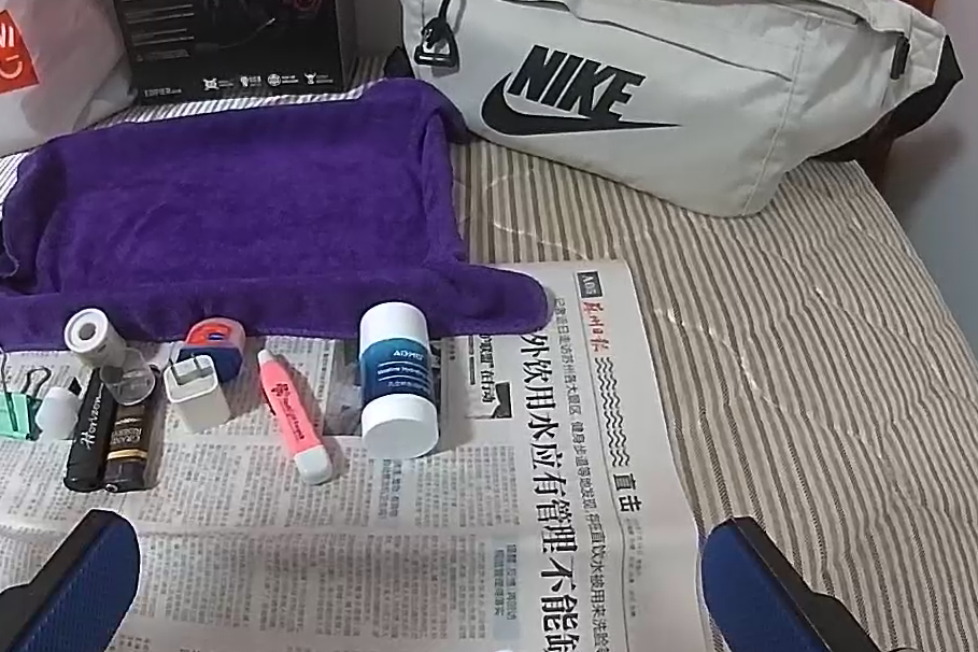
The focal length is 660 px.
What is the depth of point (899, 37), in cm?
35.2
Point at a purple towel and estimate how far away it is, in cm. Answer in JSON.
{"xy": [286, 221], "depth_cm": 44.2}
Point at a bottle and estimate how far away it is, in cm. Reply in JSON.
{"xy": [399, 414], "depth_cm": 29.6}
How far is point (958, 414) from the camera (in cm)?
31.1
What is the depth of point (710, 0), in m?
0.363
